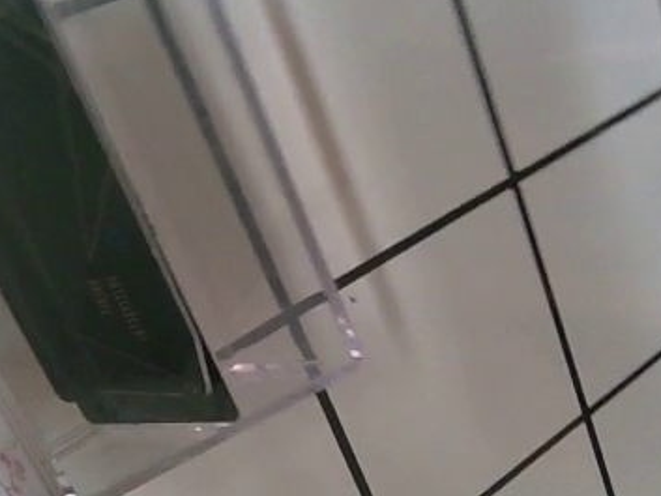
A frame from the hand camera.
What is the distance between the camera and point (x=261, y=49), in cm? About 21.8 centimetres from the camera.
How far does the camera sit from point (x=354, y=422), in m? Depth: 0.236 metres.
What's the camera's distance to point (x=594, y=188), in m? 0.290 metres.
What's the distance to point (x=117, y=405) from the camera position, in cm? The camera is 17.0 centimetres from point (x=117, y=405).
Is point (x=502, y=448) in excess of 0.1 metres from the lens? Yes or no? Yes
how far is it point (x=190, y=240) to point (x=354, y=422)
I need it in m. It's about 0.081 metres.
